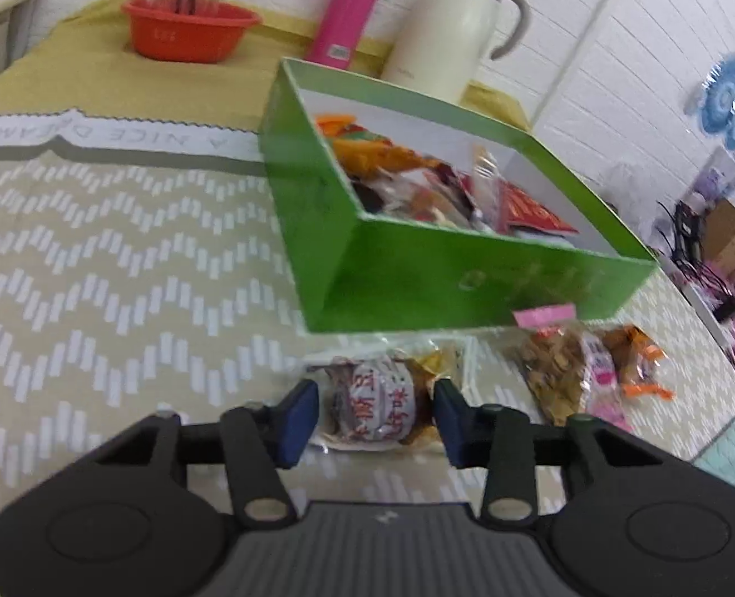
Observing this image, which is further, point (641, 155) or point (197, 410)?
point (641, 155)

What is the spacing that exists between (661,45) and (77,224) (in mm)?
1124

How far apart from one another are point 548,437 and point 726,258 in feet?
5.51

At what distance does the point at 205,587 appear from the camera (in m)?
0.04

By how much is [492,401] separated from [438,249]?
8.8 cm

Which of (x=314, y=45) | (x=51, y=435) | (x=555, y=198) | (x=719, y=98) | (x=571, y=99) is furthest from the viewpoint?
(x=719, y=98)

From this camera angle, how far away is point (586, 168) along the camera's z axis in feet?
2.99

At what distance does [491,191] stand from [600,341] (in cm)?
11.9

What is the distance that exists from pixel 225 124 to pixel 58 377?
25.0 cm

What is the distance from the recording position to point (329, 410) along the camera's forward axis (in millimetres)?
150

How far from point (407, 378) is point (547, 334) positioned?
107mm

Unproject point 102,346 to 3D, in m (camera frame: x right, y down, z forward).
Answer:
(-0.110, 0.020, 0.145)

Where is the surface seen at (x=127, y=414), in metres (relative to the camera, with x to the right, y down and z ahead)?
(-0.090, 0.044, 0.131)

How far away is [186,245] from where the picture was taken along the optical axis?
0.20 m

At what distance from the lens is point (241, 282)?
19.9 cm

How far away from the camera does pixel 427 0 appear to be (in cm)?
48.2

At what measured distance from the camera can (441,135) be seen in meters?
0.37

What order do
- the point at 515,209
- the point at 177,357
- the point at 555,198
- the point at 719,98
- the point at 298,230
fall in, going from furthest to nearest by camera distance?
the point at 719,98 > the point at 555,198 > the point at 515,209 > the point at 298,230 > the point at 177,357

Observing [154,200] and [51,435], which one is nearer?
[51,435]

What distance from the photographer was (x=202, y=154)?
0.873 ft

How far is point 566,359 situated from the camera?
0.679ft

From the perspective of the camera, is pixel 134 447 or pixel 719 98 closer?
pixel 134 447

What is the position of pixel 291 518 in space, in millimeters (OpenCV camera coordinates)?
(-12, 34, 57)
